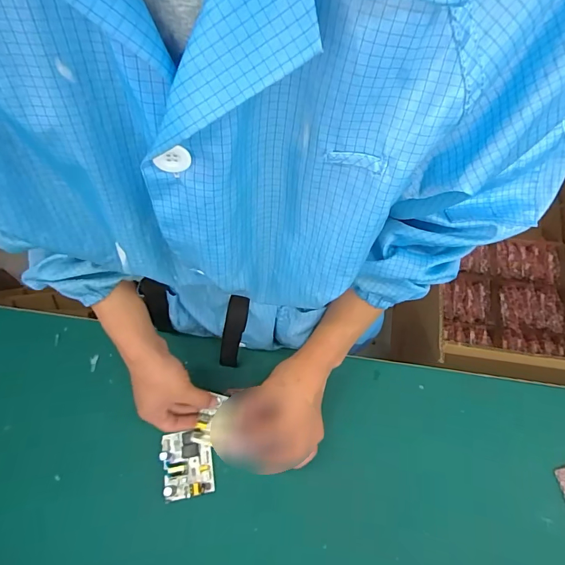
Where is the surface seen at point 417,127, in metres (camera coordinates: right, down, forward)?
(0.070, -0.080, 0.199)

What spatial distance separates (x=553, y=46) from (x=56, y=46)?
24.9 cm

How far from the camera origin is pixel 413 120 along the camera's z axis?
7.83 inches

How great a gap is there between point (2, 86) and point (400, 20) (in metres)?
0.195

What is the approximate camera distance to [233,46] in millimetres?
163

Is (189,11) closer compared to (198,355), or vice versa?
(189,11)

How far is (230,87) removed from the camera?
17.3cm

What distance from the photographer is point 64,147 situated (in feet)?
0.770

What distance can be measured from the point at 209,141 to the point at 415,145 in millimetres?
109

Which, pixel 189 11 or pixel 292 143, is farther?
pixel 292 143

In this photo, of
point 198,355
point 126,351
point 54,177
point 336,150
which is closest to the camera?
point 336,150

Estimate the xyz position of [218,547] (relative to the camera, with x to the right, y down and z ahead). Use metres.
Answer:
(-0.096, 0.408, 0.662)

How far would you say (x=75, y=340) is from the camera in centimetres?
65.9

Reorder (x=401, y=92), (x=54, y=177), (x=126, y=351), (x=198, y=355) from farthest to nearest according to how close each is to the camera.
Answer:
(x=198, y=355) > (x=126, y=351) > (x=54, y=177) > (x=401, y=92)

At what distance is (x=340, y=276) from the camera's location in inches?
11.25

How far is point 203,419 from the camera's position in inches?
21.34

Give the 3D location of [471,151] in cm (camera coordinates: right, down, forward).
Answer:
(11.6, -8.0, 23.3)

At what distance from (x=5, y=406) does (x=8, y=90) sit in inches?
21.73

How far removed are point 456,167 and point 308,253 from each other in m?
0.116

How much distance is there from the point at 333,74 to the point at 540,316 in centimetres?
90.9

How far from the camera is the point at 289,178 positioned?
26.2 cm

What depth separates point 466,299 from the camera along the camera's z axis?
897 mm
